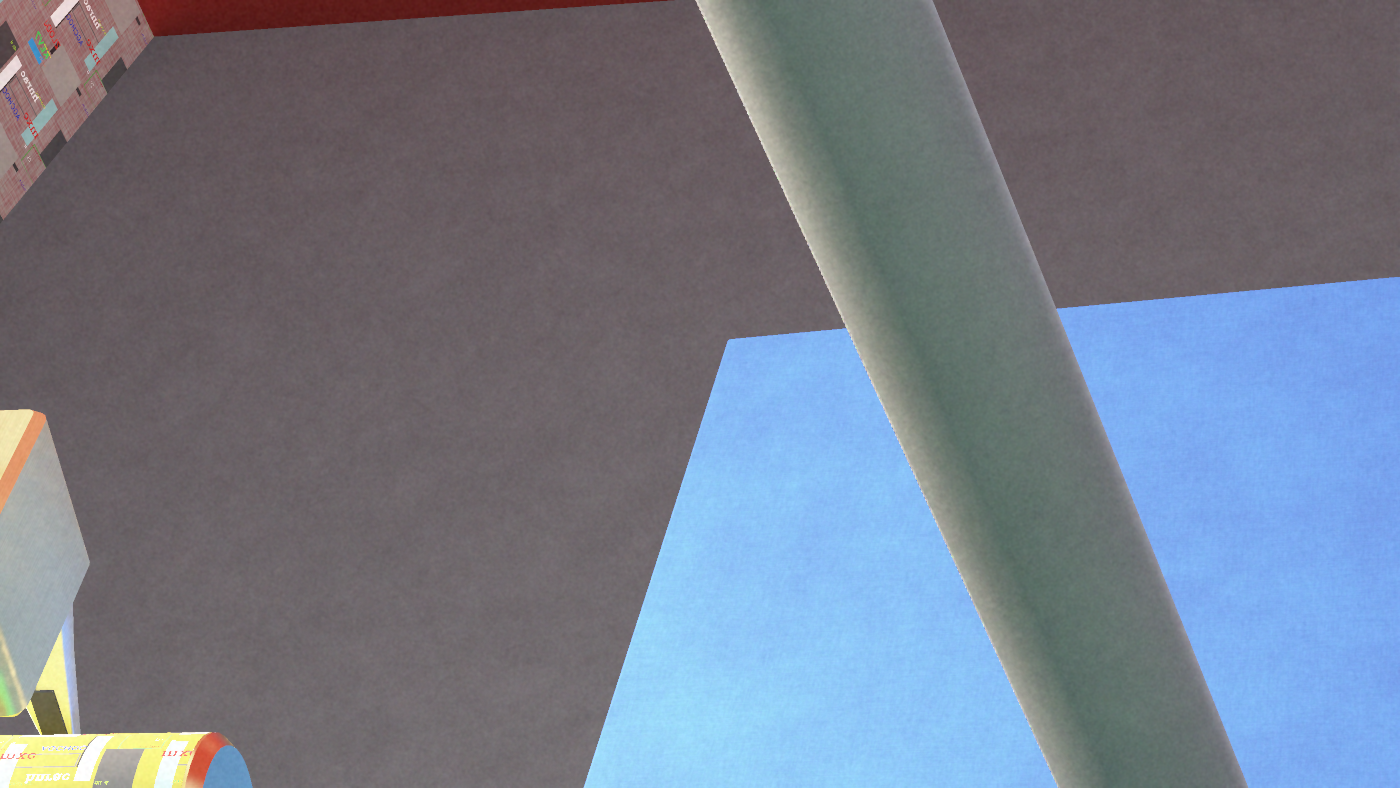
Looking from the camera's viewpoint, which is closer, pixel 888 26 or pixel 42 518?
pixel 888 26

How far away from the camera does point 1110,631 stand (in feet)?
2.49

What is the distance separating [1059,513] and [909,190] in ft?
0.37

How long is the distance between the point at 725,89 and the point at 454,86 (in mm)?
395

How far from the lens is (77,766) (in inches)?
32.37

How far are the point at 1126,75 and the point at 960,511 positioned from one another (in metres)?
2.43

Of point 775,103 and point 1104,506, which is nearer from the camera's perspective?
point 775,103

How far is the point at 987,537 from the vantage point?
739mm

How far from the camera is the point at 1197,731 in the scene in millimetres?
794

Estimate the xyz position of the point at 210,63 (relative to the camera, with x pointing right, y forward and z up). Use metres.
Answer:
(-0.665, 3.762, 0.449)

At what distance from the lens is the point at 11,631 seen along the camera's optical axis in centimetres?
75.9

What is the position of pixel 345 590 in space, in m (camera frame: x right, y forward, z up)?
(-0.355, 2.771, -0.197)

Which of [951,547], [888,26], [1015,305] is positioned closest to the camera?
[888,26]

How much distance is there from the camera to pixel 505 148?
3.36 m

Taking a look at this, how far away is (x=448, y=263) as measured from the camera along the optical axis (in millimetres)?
3195

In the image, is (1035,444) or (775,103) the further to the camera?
(1035,444)

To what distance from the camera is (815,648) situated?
1272 millimetres

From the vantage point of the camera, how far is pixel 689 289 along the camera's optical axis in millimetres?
3015

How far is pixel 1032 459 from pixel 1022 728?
49.4cm

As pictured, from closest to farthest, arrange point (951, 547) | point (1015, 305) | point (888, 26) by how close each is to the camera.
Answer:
1. point (888, 26)
2. point (1015, 305)
3. point (951, 547)

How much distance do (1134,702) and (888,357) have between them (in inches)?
5.47

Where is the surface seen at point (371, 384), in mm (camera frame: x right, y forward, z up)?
(-361, 3045, 10)

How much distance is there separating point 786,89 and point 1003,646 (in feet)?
0.64
